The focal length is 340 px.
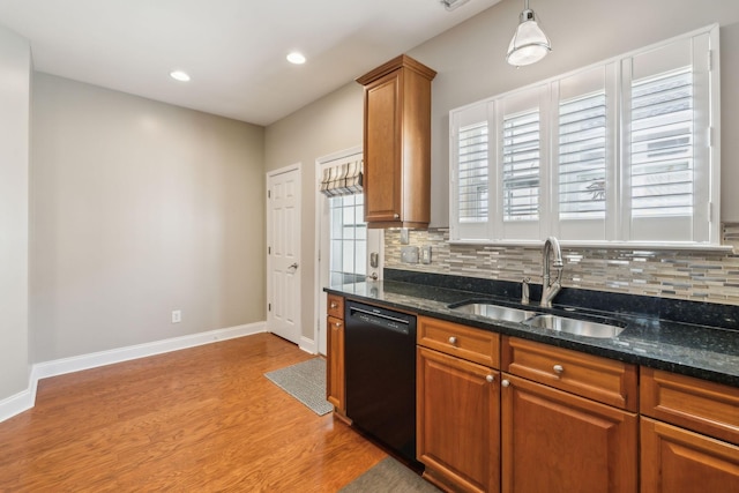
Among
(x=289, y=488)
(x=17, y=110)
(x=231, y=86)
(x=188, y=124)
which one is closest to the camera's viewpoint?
(x=289, y=488)

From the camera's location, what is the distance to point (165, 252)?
3803 mm

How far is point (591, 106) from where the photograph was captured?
168 centimetres

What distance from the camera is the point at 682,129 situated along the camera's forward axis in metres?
1.43

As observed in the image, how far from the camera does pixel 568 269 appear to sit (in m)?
1.83

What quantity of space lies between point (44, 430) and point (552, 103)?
3.76 m

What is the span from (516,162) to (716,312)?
3.63 feet

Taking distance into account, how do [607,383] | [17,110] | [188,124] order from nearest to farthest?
1. [607,383]
2. [17,110]
3. [188,124]

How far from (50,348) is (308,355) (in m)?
2.37

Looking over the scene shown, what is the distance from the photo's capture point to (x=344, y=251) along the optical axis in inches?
137

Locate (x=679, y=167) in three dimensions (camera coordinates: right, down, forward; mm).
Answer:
(1311, -332, 1440)

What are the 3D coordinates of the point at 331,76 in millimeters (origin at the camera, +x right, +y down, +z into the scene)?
(-347, -1567, 3145)

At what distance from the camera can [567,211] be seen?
175cm

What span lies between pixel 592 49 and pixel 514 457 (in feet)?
6.57

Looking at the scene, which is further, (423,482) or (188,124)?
(188,124)

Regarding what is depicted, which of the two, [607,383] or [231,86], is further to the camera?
[231,86]

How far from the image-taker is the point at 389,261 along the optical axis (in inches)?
113

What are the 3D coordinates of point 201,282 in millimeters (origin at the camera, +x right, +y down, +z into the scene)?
(-2006, 427, 4066)

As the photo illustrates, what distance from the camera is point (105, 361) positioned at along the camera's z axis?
11.2 feet

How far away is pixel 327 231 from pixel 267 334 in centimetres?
182

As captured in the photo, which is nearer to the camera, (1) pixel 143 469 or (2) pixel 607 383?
(2) pixel 607 383

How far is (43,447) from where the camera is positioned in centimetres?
210

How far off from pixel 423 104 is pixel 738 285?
1915 mm
